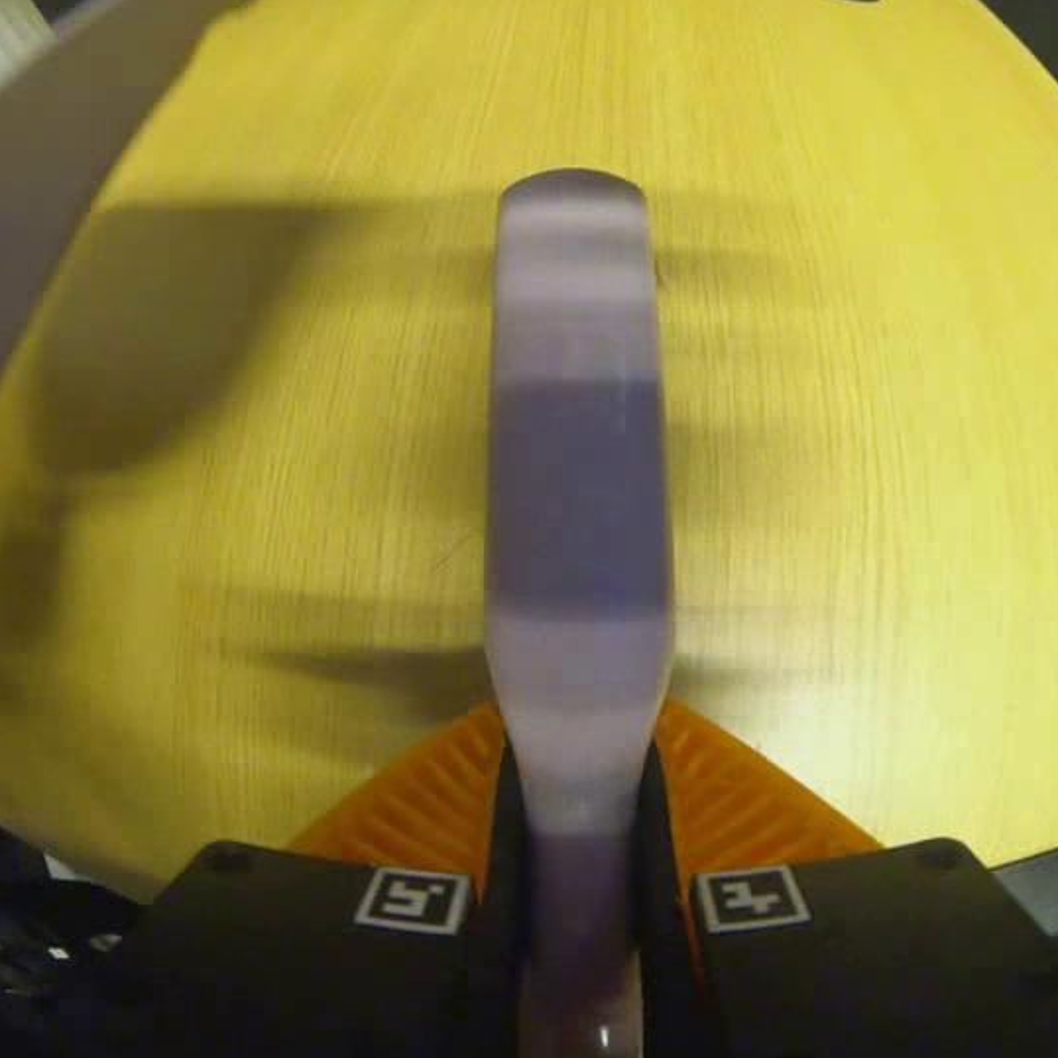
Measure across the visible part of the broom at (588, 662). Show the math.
Actual size ~ 3.1 cm
Edges: (488, 662), (667, 662)
Size in the image = 667 - 488 = 179 px
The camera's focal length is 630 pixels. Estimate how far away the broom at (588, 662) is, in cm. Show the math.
Depth = focal length * actual size / size in the image = 630 * 3.1 / 179 = 10.9 cm
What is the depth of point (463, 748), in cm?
11.4
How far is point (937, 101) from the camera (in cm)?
22.1
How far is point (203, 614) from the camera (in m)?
0.173
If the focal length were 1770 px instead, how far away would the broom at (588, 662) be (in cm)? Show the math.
Depth = focal length * actual size / size in the image = 1770 * 3.1 / 179 = 30.7 cm
